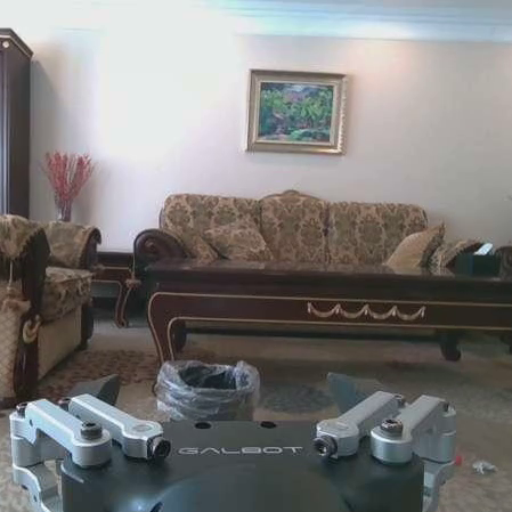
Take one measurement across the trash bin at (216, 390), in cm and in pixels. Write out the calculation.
Real size ≈ 25.0 cm
Edge pixels: (156, 390), (258, 390)
Size in the image = 258 - 156 = 102 px
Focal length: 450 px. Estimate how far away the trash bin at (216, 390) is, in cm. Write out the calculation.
Distance = focal length × real size / size in the image = 450 × 25.0 / 102 = 110.3 cm
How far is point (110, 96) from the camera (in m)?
3.671
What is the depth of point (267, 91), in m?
3.652
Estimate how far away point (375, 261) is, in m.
3.176
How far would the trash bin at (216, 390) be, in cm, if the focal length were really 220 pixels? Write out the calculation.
Distance = focal length × real size / size in the image = 220 × 25.0 / 102 = 53.9 cm
